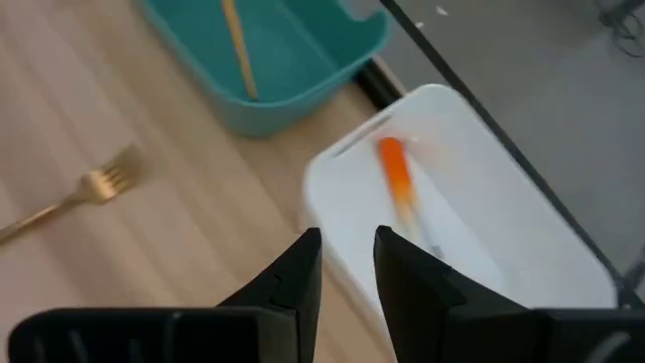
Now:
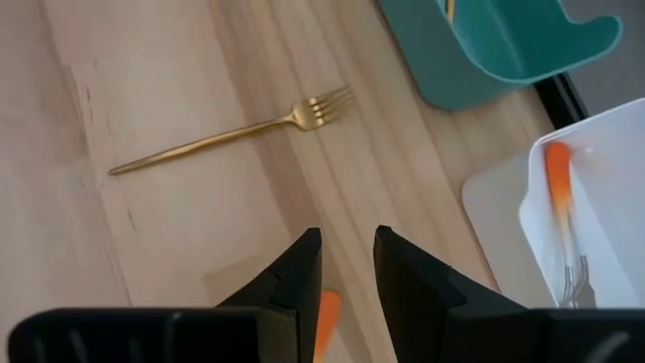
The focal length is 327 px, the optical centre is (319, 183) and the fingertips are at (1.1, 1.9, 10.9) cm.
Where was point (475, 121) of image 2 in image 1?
[297, 138]
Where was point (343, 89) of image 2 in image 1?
[129, 150]
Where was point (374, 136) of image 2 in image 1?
[185, 187]
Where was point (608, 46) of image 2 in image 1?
[383, 37]
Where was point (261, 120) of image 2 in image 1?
[41, 208]
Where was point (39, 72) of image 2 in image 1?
out of view
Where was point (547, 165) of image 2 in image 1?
[384, 163]
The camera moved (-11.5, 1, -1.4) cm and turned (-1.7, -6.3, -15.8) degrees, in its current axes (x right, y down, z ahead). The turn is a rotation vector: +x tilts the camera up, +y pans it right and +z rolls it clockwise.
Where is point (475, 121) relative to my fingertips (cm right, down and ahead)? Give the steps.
Match in image 1: (297, 138)
Lens distortion: small
Corrected for the turn = (297, 138) rotated by (1.7, 6.3, 15.8) degrees = (347, 129)
Disparity in x = 347 - 475 = -128 px
Pixels from centre = 347 - 319 = 28 px
Depth = (focal length * move right - pixels from centre * move ahead) / disparity = (327 * (-11.5) - 28 * (-1.4)) / (-128) = (-3760.5 - (-39.2)) / (-128) = -3721.3 / (-128) = 29.1 cm
Right of the camera = (x - centre x) * depth / focal length = (475 - 319) * 29.1 / 327 = 13.9 cm
Down from the camera = (y - centre y) * depth / focal length = (121 - 183) * 29.1 / 327 = -5.5 cm
From the fingertips = (right, down, depth) - fingertips = (13.9, -5.5, 29.1) - (1.1, 1.9, 10.9) = (12.8, -7.4, 18.2) cm
Is that point where the fingertips would close? no
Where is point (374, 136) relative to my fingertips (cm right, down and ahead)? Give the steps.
Match in image 1: (185, 187)
Lens distortion: small
Corrected for the turn = (185, 187) rotated by (1.7, 6.3, 15.8) degrees = (230, 147)
Disparity in x = 230 - 374 = -144 px
Pixels from centre = 230 - 319 = -89 px
Depth = (focal length * move right - pixels from centre * move ahead) / disparity = (327 * (-11.5) - (-89) * (-1.4)) / (-144) = (-3760.5 - 124.6) / (-144) = -3885.1 / (-144) = 27.0 cm
Right of the camera = (x - centre x) * depth / focal length = (374 - 319) * 27.0 / 327 = 4.5 cm
Down from the camera = (y - centre y) * depth / focal length = (136 - 183) * 27.0 / 327 = -3.9 cm
From the fingertips = (right, down, depth) - fingertips = (4.5, -3.9, 27.0) - (1.1, 1.9, 10.9) = (3.4, -5.8, 16.1) cm
Is that point where the fingertips would close? no
